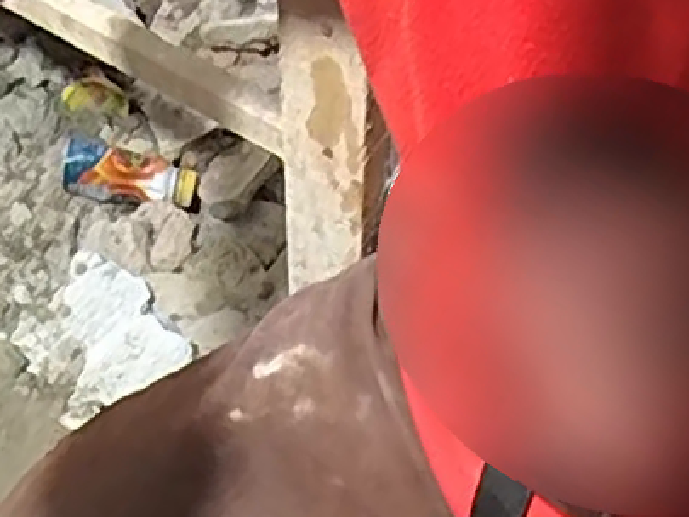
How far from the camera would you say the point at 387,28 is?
317 mm

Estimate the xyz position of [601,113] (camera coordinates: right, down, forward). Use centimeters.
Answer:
(6.9, -3.9, 25.5)

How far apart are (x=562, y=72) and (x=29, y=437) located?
2.305 ft

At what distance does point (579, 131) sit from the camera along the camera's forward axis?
26.5 centimetres

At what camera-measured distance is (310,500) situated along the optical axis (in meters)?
0.542

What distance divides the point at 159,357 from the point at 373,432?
340 millimetres

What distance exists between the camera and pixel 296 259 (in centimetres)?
66.6

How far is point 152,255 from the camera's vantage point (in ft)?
3.141

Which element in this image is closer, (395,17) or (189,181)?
(395,17)

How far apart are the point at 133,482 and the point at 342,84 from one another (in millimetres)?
258

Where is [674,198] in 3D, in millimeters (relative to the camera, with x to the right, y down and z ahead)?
(89, -16, 258)

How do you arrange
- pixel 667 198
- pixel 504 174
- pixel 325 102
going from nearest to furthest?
pixel 667 198
pixel 504 174
pixel 325 102

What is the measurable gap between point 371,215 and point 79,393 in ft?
1.211

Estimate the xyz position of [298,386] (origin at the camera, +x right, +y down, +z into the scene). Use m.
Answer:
(-0.027, 0.076, 0.558)

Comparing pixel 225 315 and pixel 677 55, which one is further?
pixel 225 315

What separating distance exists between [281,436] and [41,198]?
0.565m

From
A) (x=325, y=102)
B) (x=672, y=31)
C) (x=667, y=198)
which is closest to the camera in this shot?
(x=672, y=31)

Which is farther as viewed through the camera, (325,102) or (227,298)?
(227,298)

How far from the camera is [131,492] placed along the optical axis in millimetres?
545

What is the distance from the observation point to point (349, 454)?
0.544 m

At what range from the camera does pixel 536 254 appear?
317 mm

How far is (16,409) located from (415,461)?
454mm

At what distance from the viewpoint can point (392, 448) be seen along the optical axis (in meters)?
0.543
